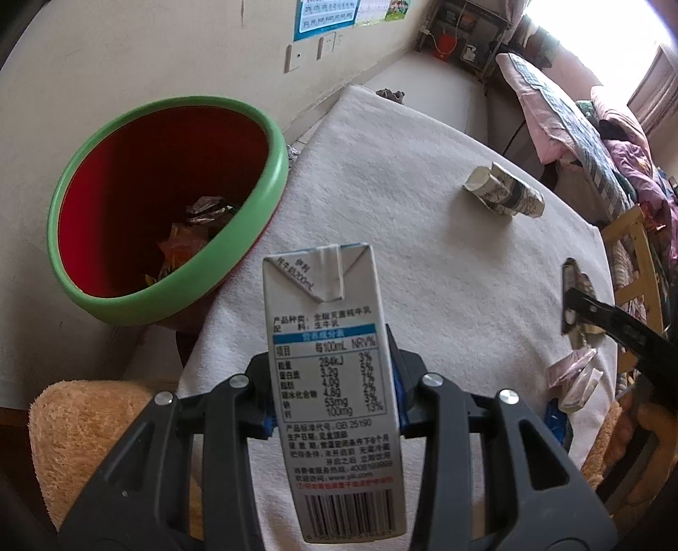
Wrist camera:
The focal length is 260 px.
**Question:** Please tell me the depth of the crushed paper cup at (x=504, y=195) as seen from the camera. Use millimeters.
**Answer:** 220 mm.

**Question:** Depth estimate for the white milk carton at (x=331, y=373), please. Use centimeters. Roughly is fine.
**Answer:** 7 cm.

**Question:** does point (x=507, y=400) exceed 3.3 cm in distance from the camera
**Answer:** Yes.

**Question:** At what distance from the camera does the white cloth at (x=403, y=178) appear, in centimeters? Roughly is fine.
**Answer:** 24 cm.

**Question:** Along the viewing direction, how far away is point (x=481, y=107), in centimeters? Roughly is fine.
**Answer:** 134 cm.

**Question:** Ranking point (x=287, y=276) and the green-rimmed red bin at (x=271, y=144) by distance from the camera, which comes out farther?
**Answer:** The green-rimmed red bin at (x=271, y=144).

